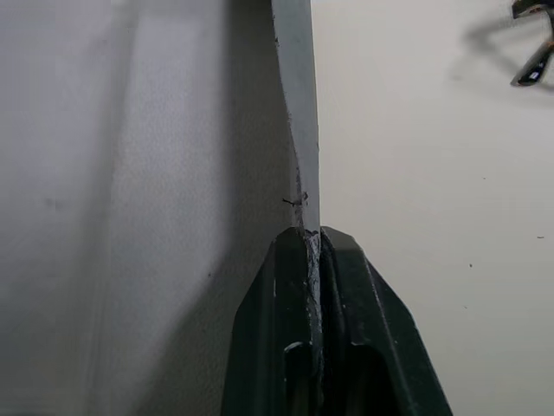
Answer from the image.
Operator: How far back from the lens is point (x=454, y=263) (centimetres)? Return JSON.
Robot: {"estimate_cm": 10.7}
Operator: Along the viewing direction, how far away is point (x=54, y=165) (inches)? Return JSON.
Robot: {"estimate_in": 4.3}
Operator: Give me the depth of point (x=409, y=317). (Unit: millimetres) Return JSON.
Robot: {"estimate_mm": 63}
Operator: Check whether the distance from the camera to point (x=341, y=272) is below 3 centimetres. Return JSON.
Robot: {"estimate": false}
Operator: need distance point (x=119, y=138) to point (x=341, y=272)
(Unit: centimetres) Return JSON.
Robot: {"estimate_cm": 8.7}
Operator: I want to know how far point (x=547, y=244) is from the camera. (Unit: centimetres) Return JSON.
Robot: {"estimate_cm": 10.8}
